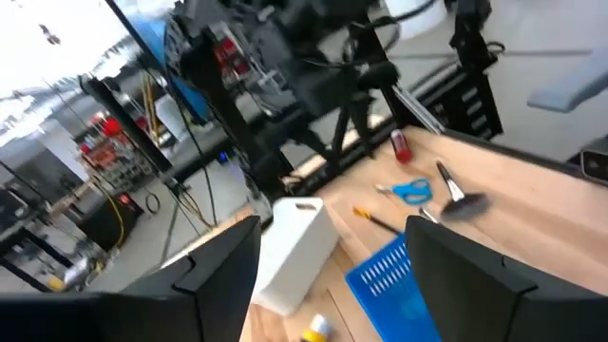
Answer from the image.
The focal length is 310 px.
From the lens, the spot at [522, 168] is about forty-six centimetres away.
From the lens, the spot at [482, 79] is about seventy-six centimetres away.
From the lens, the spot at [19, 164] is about three hundred ninety-eight centimetres away.
